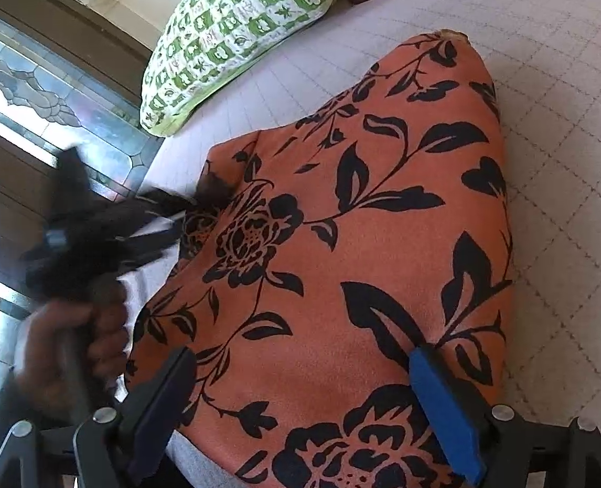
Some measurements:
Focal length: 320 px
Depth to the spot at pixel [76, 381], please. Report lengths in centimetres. 15.8
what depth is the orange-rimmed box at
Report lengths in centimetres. no orange-rimmed box visible
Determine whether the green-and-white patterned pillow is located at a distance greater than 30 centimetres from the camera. yes
